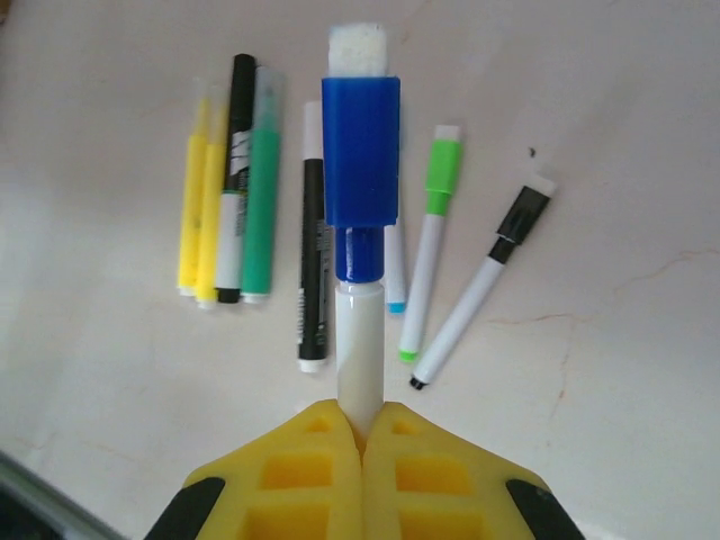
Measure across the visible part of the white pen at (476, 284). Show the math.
Actual size ~ 11.4 cm
Opposite edges: (412, 385), (545, 179)
Size in the image = sqrt((545 - 412)**2 + (385 - 179)**2) = 245 px
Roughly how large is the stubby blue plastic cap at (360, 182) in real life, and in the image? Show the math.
Actual size ~ 3.3 cm
Opposite edges: (360, 78), (360, 281)
Size in the image = 281 - 78 = 203 px
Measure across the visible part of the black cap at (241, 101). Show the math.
Actual size ~ 4.3 cm
Opposite edges: (240, 127), (245, 54)
Size in the image = sqrt((245 - 240)**2 + (127 - 54)**2) = 73 px
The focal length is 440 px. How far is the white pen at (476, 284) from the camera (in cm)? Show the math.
Depth = focal length * actual size / size in the image = 440 * 11.4 / 245 = 20.5 cm
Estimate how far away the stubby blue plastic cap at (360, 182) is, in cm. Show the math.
Depth = focal length * actual size / size in the image = 440 * 3.3 / 203 = 7.2 cm
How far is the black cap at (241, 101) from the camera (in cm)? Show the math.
Depth = focal length * actual size / size in the image = 440 * 4.3 / 73 = 25.9 cm
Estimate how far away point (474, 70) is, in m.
0.211
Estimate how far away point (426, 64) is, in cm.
22.1
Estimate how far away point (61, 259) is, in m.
0.343
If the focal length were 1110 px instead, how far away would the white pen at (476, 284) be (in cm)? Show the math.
Depth = focal length * actual size / size in the image = 1110 * 11.4 / 245 = 51.6 cm
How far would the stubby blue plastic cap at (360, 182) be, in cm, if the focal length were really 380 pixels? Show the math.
Depth = focal length * actual size / size in the image = 380 * 3.3 / 203 = 6.2 cm
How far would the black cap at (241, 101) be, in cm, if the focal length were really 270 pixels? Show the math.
Depth = focal length * actual size / size in the image = 270 * 4.3 / 73 = 15.9 cm
